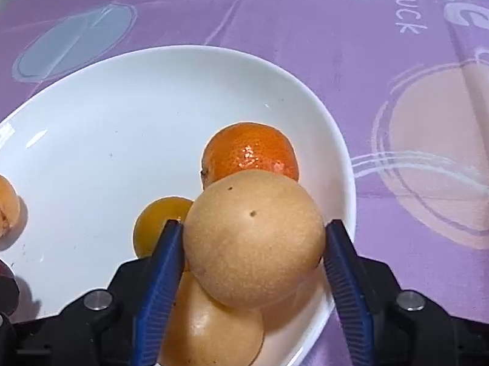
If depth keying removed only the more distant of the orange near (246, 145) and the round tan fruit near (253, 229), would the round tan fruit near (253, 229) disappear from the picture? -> no
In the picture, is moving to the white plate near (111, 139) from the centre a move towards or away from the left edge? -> towards
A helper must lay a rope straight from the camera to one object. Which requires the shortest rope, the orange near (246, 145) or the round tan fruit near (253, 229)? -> the round tan fruit
